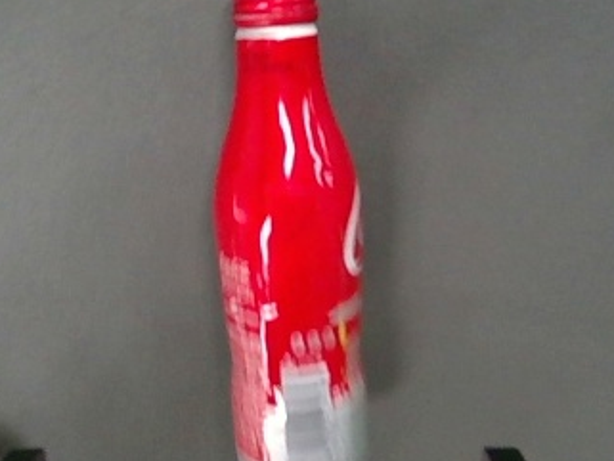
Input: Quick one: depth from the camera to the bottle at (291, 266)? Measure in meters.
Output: 0.233 m from the camera.
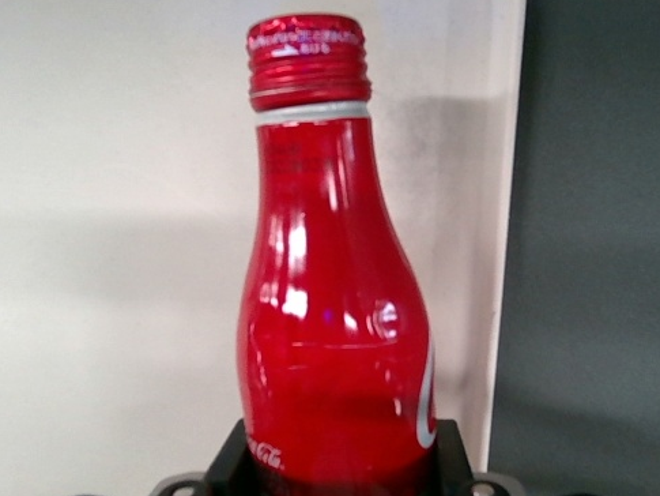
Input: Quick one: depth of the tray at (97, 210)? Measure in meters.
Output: 0.228 m from the camera.
